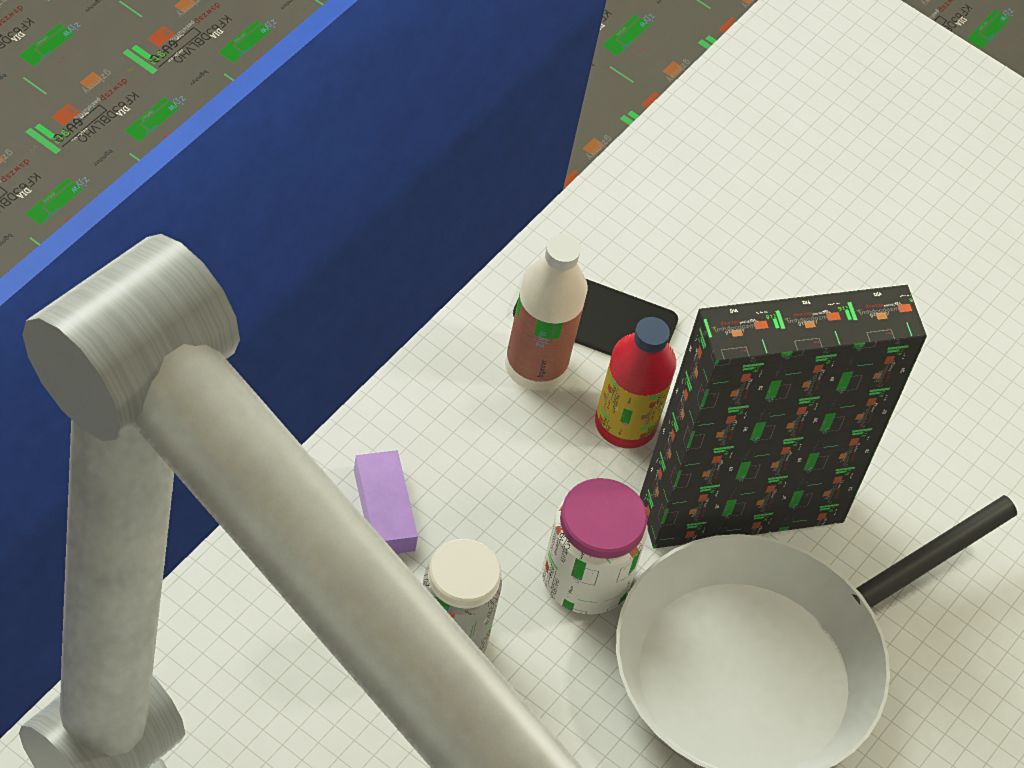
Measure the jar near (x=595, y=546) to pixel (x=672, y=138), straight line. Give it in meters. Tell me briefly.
Measured point to point, the jar near (x=595, y=546) and pixel (x=672, y=138) are 0.57 m apart.
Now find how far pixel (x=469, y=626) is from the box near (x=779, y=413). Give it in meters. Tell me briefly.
The 3D distance between the box near (x=779, y=413) and pixel (x=469, y=626) comes to 0.32 m.
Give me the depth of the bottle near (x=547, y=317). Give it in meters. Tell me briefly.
From the viewpoint of this photo, the bottle near (x=547, y=317) is 2.35 m away.
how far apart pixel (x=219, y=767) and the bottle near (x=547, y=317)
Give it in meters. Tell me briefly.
From pixel (x=219, y=767) to the bottle near (x=547, y=317) it is 0.49 m.
